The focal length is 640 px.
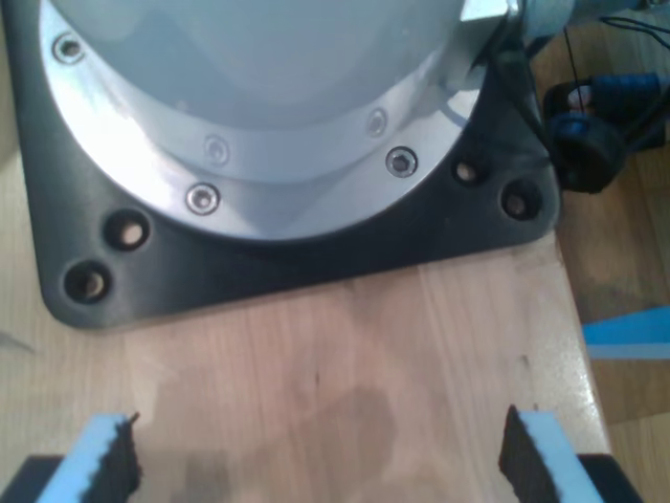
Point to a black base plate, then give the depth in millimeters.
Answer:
[314,253], 181 millimeters

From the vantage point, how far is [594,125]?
7.33 inches

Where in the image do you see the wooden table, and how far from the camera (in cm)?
[344, 355], 18.2 cm

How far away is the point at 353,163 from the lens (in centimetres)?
17.3

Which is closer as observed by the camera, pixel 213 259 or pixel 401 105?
pixel 401 105

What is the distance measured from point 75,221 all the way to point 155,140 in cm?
3.3

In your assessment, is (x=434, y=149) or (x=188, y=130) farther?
(x=434, y=149)

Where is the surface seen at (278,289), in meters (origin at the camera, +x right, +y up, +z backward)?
(-0.016, -0.009, -0.179)

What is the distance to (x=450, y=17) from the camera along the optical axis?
132 mm

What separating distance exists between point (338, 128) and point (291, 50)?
3.7 cm

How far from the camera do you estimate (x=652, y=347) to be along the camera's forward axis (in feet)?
1.553

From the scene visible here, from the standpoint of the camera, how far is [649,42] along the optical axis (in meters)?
1.110

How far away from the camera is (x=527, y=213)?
19.0 cm

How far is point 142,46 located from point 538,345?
0.134 metres

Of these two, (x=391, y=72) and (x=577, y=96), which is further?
(x=577, y=96)

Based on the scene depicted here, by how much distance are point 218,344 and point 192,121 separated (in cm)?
6.7

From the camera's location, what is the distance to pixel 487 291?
7.39 inches

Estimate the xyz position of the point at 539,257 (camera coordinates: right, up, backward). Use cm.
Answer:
(6.0, 0.0, -19.0)

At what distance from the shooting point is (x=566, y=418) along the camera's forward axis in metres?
0.184
